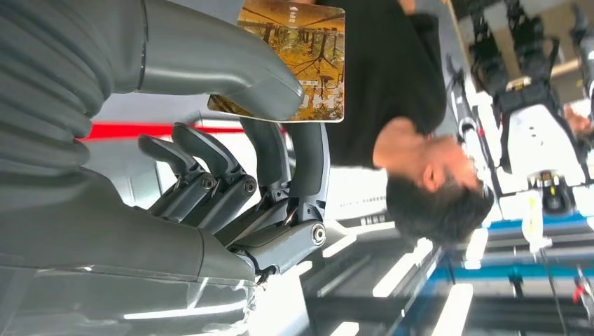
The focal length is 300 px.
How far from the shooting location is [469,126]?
179.1 cm

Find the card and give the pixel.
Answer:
[298,60]
